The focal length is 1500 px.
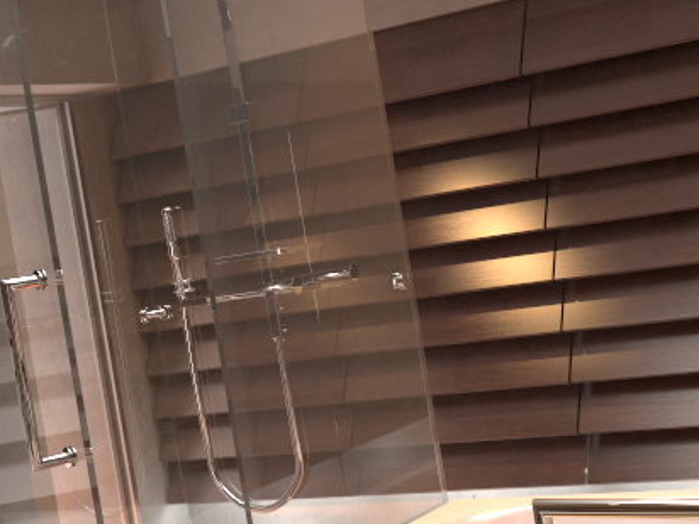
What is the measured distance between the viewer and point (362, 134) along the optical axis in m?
3.93

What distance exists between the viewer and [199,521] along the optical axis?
451 cm

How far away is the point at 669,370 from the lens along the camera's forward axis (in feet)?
17.4

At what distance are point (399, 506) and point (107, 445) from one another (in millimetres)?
915

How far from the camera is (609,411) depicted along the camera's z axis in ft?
18.0

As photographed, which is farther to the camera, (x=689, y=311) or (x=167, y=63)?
(x=689, y=311)

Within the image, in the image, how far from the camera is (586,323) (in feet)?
17.9

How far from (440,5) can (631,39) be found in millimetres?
792

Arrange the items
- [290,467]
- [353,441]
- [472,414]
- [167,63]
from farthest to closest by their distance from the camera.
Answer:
[472,414] > [167,63] > [353,441] > [290,467]

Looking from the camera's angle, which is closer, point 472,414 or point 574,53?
point 574,53

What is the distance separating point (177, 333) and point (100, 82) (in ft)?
2.55

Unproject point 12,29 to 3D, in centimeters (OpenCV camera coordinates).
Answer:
(-68, -47, 301)

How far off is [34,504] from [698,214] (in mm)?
2840

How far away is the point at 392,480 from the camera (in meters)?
3.85

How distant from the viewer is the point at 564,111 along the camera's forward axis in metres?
5.41

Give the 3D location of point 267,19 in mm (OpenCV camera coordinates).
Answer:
(-198, -583, 3612)

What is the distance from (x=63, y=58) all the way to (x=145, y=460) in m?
1.19

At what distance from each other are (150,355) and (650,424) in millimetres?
1914

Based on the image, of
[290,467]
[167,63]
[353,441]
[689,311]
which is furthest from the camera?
[689,311]

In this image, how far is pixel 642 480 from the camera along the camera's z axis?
17.7 feet

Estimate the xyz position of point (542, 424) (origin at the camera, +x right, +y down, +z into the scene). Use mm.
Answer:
(714, 605, 5598)

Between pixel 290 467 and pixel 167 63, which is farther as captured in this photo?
pixel 167 63

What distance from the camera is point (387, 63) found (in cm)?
584
